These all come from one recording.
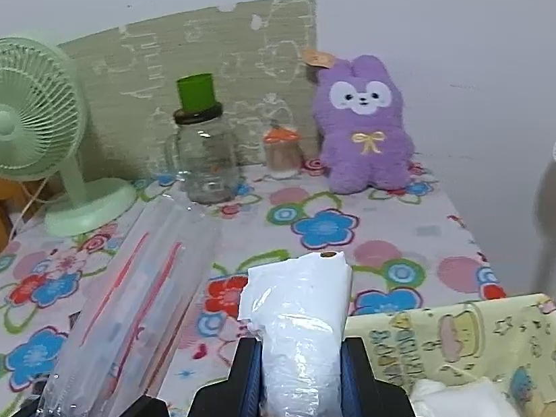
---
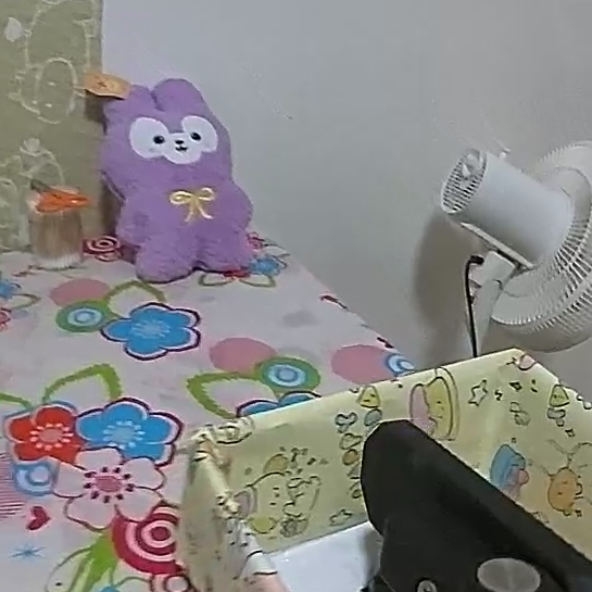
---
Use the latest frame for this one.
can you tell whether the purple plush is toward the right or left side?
Left.
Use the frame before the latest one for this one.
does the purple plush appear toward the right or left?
Right.
